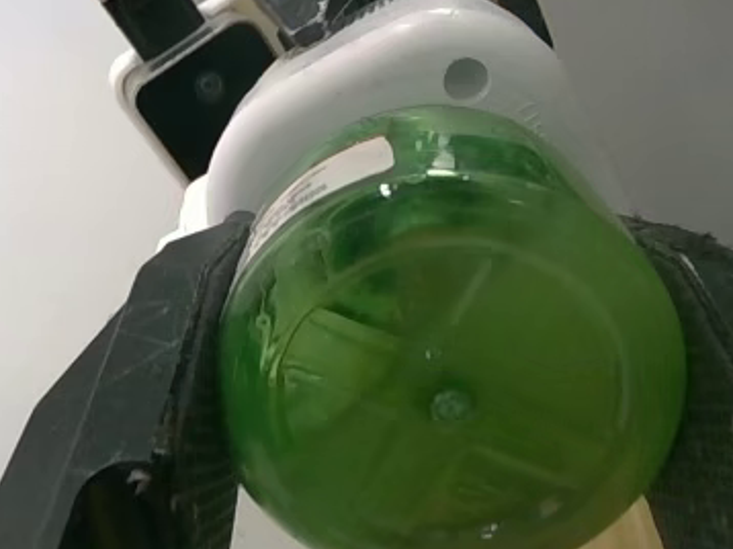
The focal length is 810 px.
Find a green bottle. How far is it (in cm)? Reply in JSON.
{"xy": [453, 343], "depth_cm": 6.9}
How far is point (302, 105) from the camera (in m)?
0.108
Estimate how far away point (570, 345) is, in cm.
6.9
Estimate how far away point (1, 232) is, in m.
0.366
